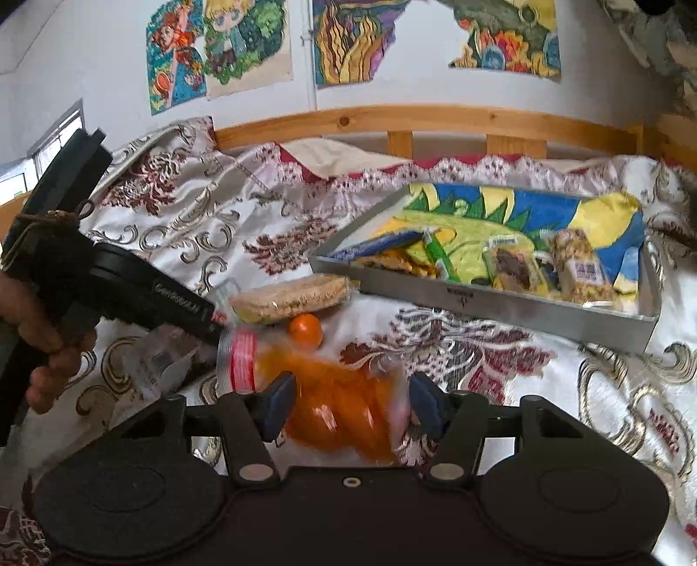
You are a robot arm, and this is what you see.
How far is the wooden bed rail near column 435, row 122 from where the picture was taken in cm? 51.9
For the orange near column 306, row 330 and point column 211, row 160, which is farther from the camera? point column 211, row 160
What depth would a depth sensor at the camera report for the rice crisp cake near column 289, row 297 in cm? 27.5
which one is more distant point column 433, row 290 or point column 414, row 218 point column 414, row 218
